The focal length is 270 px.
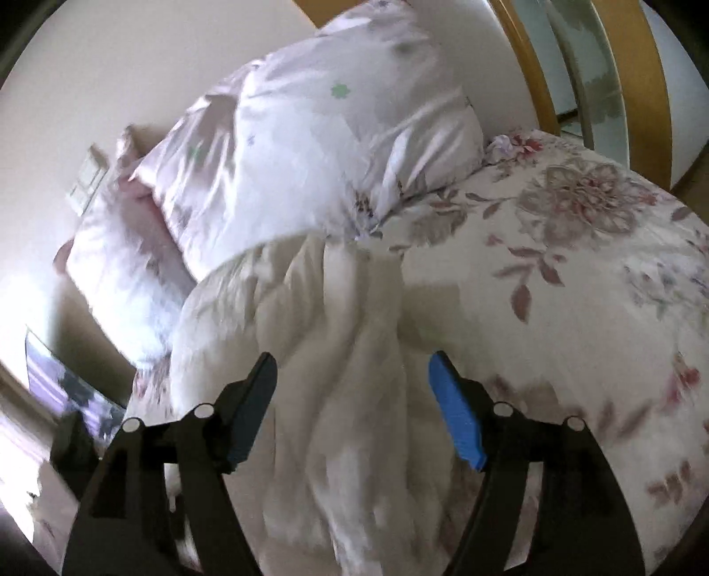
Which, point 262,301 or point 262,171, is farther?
point 262,171

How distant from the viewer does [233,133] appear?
1.046 ft

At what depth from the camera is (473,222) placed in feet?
0.954

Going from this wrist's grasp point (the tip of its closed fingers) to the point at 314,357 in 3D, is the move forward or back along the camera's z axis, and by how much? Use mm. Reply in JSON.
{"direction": "forward", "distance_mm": 27}

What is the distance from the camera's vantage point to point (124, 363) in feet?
2.454

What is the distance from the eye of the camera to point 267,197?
1.086ft

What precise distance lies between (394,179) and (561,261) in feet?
0.730

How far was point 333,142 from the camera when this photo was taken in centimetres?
29.0

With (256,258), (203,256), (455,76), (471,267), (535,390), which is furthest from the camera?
(203,256)

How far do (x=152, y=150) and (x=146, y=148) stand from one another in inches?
4.25

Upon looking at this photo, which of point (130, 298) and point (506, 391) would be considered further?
point (130, 298)

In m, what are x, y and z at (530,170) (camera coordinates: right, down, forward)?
(0.239, -0.165, 0.288)

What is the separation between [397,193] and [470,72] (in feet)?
1.101

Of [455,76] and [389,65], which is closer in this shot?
[389,65]

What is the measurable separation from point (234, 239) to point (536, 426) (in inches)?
15.62

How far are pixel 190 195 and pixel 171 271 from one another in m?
0.158

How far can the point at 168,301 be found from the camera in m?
0.436

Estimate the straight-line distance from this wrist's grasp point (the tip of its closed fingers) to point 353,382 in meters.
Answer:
0.027

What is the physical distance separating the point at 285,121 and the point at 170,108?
0.296 meters

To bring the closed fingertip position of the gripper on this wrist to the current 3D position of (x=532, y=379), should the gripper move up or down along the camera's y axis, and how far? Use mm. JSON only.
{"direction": "down", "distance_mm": 24}

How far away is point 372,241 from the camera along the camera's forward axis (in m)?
0.377

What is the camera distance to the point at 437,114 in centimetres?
29.5

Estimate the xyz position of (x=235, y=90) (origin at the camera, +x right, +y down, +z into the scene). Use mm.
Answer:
(-174, -297, 294)

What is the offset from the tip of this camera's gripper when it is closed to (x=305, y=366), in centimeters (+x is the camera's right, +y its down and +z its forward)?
(-2.9, 0.7, 2.4)

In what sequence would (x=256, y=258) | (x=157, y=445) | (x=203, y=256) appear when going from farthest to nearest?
1. (x=203, y=256)
2. (x=256, y=258)
3. (x=157, y=445)

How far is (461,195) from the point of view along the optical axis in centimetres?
33.2

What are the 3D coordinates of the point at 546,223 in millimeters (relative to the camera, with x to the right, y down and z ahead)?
(199, -70, 227)
